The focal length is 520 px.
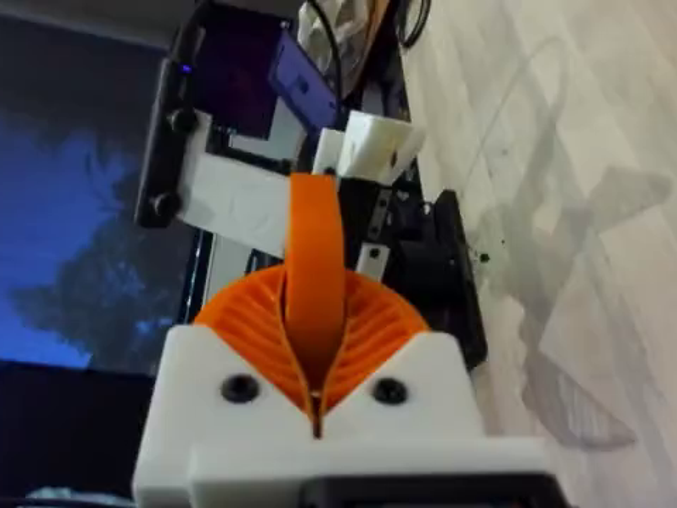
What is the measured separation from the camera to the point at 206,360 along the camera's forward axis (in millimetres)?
146

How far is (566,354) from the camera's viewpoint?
1.219 ft

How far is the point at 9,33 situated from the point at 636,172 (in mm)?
3243

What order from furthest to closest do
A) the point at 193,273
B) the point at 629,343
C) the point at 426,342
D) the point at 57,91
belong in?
1. the point at 57,91
2. the point at 193,273
3. the point at 629,343
4. the point at 426,342

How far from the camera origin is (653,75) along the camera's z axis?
1.116 ft

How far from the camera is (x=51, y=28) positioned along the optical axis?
8.982 feet

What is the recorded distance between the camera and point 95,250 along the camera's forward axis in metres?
2.291

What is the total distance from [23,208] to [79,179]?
0.929ft

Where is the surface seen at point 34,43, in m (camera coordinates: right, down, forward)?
(-1.648, -1.146, 2.675)

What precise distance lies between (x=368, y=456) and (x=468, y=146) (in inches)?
19.39

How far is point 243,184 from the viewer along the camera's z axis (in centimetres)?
37.3

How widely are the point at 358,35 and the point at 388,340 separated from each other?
136.5cm

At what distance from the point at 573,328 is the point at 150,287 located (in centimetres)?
216.6

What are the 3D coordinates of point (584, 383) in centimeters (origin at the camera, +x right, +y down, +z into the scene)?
(16.0, 8.4, 35.1)

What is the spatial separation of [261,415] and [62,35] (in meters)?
3.270

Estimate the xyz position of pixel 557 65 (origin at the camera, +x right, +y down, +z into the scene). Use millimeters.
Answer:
(179, -155, 435)

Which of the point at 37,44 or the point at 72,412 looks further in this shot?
the point at 37,44

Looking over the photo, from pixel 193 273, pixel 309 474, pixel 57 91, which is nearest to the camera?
pixel 309 474

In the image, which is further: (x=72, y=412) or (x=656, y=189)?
(x=72, y=412)

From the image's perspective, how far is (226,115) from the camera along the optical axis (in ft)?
6.798

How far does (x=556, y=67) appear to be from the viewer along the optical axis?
0.437 m

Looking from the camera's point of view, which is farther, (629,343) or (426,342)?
(629,343)

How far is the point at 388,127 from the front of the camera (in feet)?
0.971
